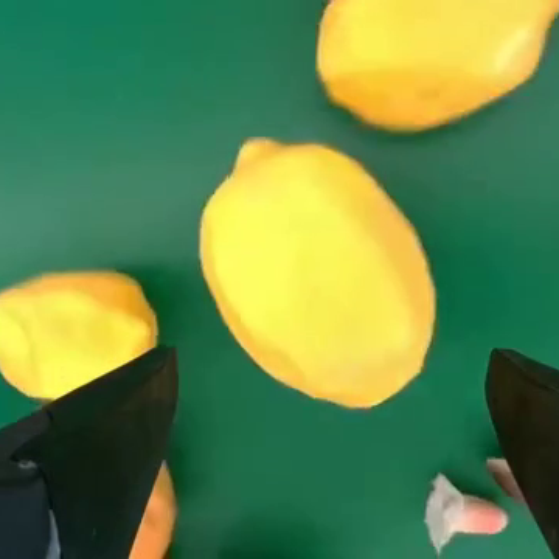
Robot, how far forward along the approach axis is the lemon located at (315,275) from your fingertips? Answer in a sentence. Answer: To be level with the lemon located at (315,275), the gripper must still advance 36 mm.
